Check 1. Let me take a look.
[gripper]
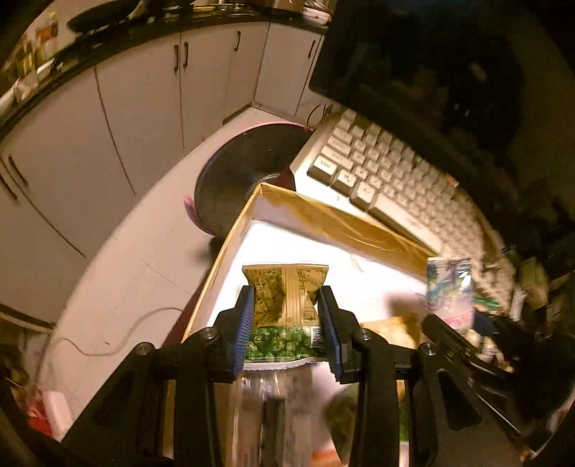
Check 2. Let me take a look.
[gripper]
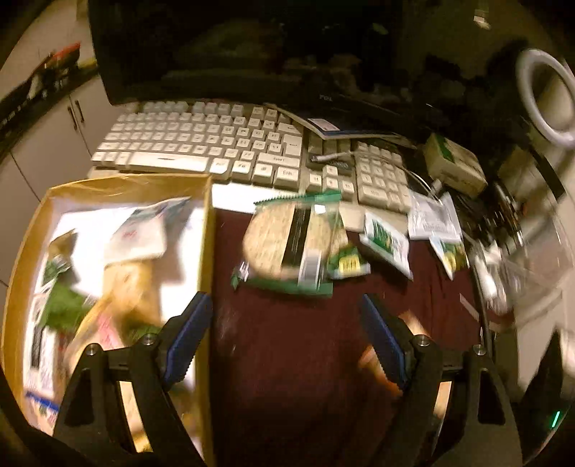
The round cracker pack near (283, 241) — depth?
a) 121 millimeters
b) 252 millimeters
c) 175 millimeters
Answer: c)
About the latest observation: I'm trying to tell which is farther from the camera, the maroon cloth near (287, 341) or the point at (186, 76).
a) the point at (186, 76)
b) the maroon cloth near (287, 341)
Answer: a)
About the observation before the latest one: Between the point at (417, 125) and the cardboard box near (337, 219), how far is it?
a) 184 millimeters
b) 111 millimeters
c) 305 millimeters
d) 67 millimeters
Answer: a)
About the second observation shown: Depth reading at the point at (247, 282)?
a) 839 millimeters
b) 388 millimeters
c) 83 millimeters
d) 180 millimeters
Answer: d)
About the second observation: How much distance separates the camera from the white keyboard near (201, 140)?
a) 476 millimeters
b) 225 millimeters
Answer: b)
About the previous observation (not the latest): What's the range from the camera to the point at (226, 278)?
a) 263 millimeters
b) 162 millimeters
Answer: b)
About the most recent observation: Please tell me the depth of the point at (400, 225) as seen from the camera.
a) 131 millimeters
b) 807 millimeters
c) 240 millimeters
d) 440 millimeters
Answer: c)
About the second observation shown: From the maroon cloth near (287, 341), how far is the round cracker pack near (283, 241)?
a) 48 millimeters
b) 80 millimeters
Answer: b)
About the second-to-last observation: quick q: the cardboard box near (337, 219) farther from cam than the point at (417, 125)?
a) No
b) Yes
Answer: a)
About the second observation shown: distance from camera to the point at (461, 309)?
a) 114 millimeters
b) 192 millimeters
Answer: b)
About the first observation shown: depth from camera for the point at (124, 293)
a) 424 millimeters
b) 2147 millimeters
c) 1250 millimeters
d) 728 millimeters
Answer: d)
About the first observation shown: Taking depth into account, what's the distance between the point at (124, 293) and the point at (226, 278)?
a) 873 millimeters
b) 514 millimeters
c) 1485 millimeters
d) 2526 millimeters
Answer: a)
